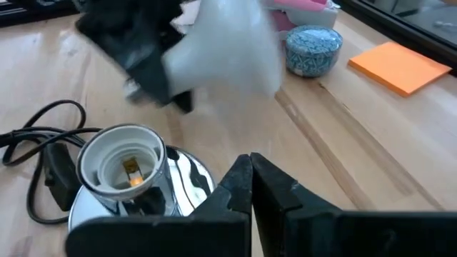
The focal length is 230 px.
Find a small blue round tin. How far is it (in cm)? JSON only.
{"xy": [313, 41], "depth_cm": 25.5}
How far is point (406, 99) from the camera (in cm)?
23.5
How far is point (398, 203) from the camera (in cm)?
16.9
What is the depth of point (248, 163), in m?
0.094
